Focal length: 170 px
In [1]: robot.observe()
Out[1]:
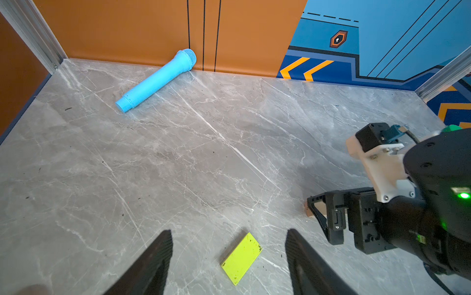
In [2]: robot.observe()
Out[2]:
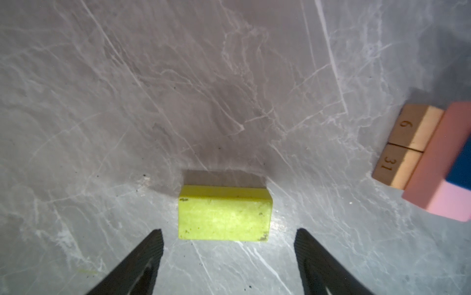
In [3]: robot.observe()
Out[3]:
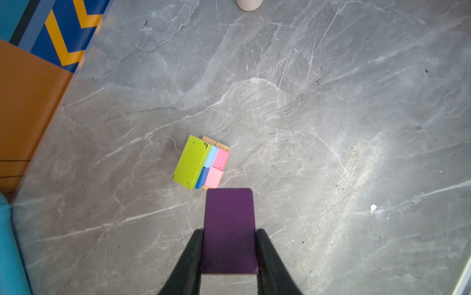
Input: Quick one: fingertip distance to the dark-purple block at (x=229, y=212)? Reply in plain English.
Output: 0.6 inches.
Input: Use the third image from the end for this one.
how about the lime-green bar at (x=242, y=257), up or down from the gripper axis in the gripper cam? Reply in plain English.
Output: Down in the wrist-cam view.
